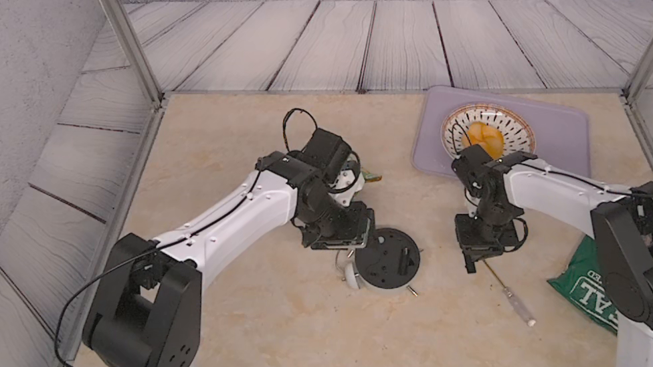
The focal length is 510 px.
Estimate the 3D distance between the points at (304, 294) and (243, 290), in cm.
11.1
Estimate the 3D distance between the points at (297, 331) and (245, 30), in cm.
64.4
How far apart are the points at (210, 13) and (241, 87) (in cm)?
21.8
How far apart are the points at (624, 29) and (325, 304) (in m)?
0.88
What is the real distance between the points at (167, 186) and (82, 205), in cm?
16.6
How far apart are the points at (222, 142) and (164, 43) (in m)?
0.26
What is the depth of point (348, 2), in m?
1.08
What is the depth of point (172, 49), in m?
1.18
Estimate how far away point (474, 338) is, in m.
0.86
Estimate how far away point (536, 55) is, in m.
1.19
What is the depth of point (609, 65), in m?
1.22
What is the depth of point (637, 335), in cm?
56.3
